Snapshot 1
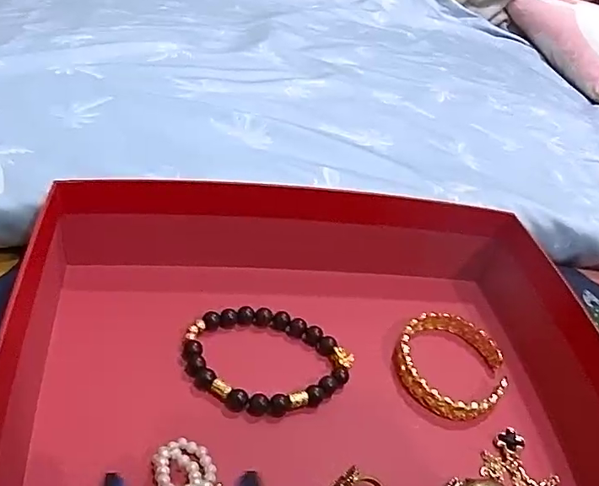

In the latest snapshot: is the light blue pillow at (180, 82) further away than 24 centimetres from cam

yes

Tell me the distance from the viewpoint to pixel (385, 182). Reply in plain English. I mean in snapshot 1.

The camera is separated from pixel (385, 182) by 29.4 centimetres.

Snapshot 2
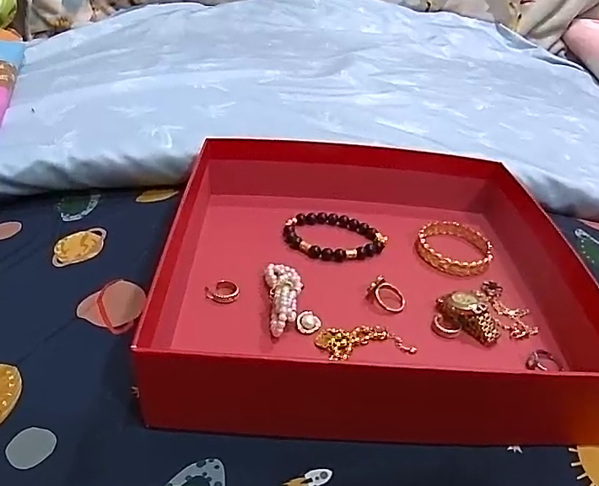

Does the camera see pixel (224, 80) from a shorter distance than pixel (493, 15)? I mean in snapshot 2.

yes

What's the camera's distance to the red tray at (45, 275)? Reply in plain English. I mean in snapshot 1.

Measured from the camera, the red tray at (45, 275) is 19.1 centimetres away.

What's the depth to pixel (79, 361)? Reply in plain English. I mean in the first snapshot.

Pixel (79, 361) lies at roughly 19.2 centimetres from the camera.

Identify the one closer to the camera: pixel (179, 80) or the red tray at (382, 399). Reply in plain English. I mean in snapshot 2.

Checking pixel (179, 80) against the red tray at (382, 399), the one with less depth is the red tray at (382, 399).

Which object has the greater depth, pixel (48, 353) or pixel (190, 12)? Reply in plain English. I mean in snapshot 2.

Of pixel (48, 353) and pixel (190, 12), the one farther from the camera is pixel (190, 12).

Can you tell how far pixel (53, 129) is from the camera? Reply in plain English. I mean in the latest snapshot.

In camera coordinates, pixel (53, 129) has a depth of 43.3 centimetres.

